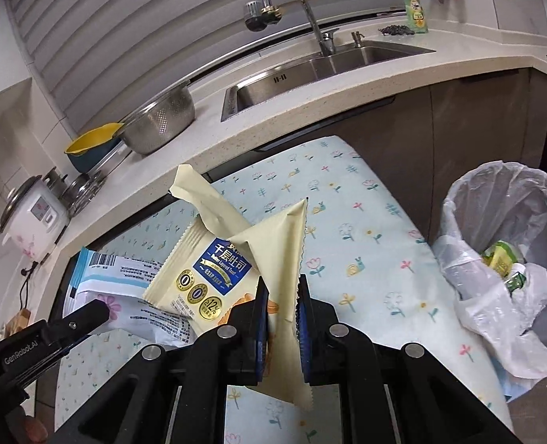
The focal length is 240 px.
Q1. More than 30 centimetres between the camera and the surface at (156, 236)? True or false?
A1. true

Q2. More than 180 centimetres between the camera and the surface at (204, 38)? True or false?
A2. false

Q3. More than 6.7 centimetres between the camera and the surface at (257, 239)? True or false?
A3. true

